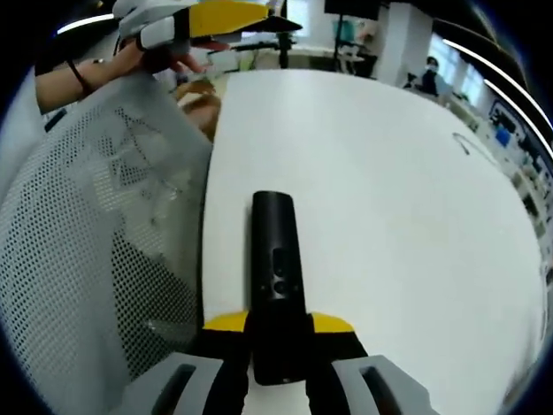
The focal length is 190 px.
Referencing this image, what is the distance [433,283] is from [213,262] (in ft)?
0.671

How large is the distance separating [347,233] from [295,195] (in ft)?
0.199

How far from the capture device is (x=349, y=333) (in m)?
0.073

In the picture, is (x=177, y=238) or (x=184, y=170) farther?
(x=184, y=170)

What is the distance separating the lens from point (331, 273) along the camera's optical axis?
135 millimetres

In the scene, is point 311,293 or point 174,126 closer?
point 311,293

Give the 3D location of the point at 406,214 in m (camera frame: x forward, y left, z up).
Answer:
(0.170, -0.142, -0.005)

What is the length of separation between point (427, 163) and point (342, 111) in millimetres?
181

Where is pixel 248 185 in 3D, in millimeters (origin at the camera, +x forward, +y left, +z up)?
(190, 29, 23)

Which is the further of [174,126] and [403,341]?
[174,126]

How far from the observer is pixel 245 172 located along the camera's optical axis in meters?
0.200

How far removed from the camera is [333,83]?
445mm

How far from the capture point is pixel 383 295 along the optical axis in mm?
122

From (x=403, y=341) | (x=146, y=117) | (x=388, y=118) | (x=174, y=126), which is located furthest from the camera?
(x=388, y=118)

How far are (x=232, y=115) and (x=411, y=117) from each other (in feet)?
1.447

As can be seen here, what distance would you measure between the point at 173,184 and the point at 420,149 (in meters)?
0.385

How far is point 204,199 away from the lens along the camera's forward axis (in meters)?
0.183

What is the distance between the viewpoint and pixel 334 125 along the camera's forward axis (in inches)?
10.70

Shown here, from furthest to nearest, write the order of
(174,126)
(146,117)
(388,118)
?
(388,118)
(174,126)
(146,117)

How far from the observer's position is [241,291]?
5.01 inches

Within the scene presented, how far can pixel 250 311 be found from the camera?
0.103 metres

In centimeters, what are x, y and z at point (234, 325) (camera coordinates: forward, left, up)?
(8.4, 2.3, -6.2)

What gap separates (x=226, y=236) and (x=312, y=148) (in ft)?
0.505
